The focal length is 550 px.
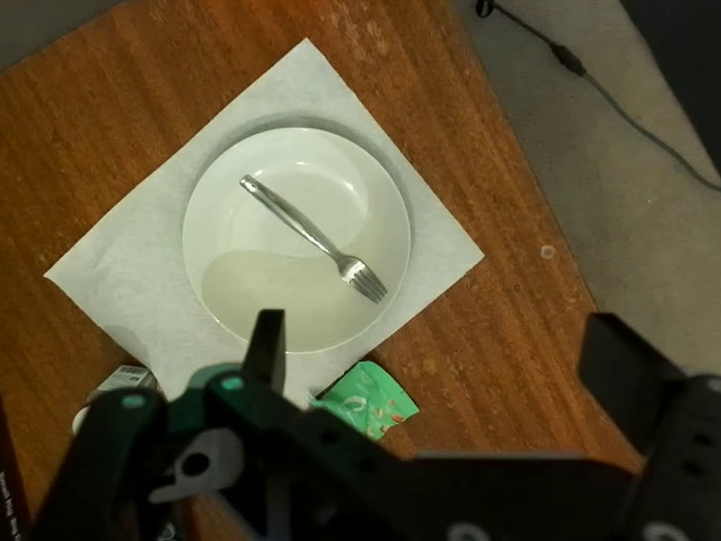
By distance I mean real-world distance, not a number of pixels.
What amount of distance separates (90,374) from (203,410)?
1.688 feet

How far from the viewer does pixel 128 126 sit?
20.63 inches

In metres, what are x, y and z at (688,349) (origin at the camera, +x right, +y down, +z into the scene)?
(0.842, 0.205, 1.478)

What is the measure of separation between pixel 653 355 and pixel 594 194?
135.9 cm

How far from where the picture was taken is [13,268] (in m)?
0.532

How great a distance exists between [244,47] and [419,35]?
169mm

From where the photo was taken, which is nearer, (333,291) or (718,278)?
(333,291)

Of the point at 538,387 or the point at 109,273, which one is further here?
the point at 538,387

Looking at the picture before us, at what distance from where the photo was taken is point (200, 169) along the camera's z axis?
53.3 cm

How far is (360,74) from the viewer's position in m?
0.538

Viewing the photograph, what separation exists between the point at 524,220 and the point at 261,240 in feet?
0.881

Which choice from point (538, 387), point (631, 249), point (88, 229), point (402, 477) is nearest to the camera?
point (402, 477)

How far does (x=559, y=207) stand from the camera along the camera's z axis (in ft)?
4.520

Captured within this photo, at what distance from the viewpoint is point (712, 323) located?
147.2 centimetres

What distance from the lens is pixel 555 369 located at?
0.605m

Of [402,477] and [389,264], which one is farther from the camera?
[389,264]

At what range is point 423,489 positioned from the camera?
77 millimetres

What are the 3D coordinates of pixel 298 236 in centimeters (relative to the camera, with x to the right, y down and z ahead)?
(-6.2, -3.4, 54.6)

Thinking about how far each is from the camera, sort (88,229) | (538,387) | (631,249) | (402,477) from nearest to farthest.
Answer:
(402,477) → (88,229) → (538,387) → (631,249)

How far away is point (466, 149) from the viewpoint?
0.559 m

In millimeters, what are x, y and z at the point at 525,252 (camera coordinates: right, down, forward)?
(169, -18, 581)

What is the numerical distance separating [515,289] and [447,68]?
234mm

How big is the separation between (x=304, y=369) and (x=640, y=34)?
1.222m
